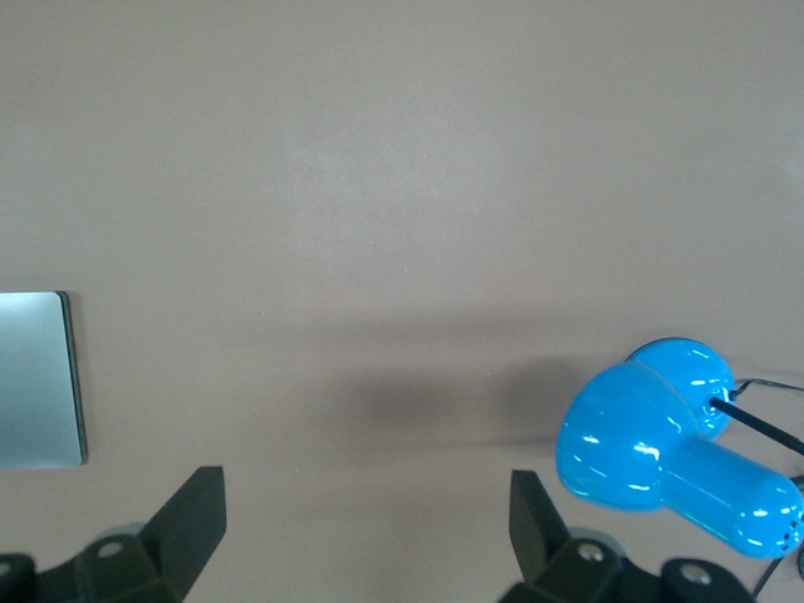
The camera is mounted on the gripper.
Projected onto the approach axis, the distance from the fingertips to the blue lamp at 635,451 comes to 0.16 m.
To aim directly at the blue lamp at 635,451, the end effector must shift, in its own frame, down.
